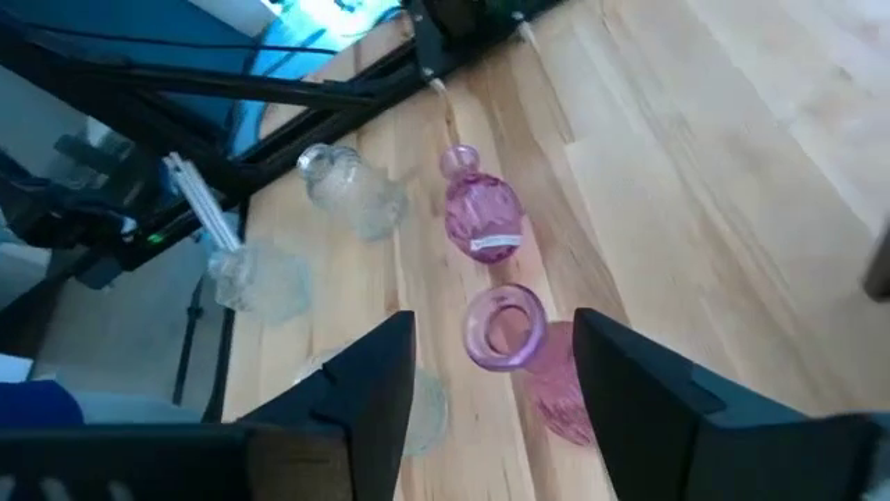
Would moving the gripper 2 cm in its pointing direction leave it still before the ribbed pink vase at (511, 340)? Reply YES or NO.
YES
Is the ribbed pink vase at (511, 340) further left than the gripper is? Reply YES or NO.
NO
